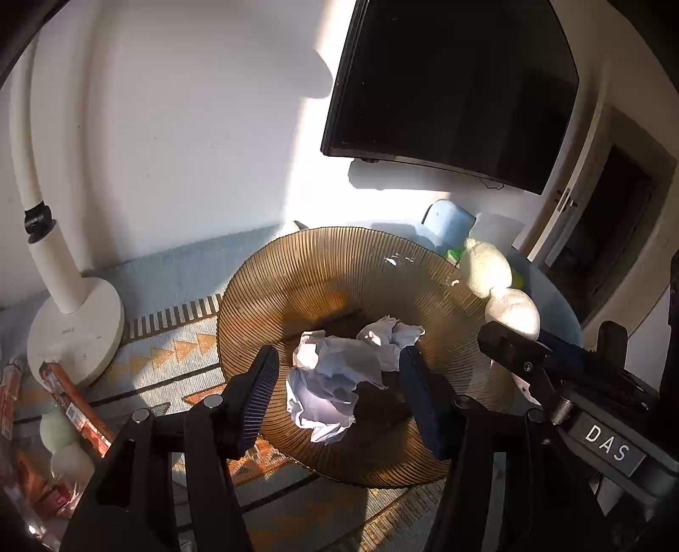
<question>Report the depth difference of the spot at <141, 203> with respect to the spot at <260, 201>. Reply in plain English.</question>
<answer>Approximately -4.1 inches.</answer>
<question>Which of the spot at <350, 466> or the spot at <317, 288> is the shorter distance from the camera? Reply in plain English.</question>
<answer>the spot at <350, 466></answer>
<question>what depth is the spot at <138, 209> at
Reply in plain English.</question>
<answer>It's about 9.6 inches away.</answer>
